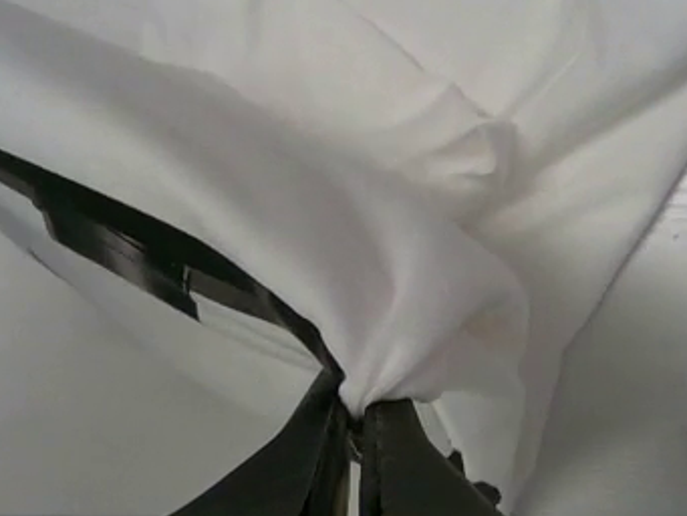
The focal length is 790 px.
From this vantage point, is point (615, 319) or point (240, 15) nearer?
point (615, 319)

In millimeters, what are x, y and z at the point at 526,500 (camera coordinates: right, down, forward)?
(70, 92, 291)

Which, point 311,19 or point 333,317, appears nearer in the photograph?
point 333,317

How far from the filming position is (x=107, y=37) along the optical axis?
1.315 ft

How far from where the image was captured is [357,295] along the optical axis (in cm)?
13.8

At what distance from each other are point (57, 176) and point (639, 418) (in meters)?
0.207

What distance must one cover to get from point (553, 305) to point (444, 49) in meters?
0.106

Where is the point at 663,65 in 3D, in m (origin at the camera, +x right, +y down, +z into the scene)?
(0.108, -0.065, 0.260)

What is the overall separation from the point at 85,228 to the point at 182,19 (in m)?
0.234

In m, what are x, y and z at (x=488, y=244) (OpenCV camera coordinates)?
(0.055, -0.005, 0.296)

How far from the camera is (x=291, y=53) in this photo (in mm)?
341

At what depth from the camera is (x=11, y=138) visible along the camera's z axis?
156 millimetres

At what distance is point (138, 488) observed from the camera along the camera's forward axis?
40.3 centimetres

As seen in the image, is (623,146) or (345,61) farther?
(345,61)

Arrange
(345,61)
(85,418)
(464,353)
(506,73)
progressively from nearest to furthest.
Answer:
(464,353) → (506,73) → (345,61) → (85,418)

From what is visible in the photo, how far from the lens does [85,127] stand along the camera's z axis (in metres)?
0.151

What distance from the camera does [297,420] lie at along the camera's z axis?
0.113m

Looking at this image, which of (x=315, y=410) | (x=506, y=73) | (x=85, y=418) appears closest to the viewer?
(x=315, y=410)

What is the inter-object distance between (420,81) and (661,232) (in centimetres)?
10.9

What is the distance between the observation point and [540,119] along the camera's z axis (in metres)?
0.284

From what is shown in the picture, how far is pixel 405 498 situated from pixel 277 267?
6.2 centimetres

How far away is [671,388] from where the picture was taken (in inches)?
10.31

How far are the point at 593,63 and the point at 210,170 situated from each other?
0.175m
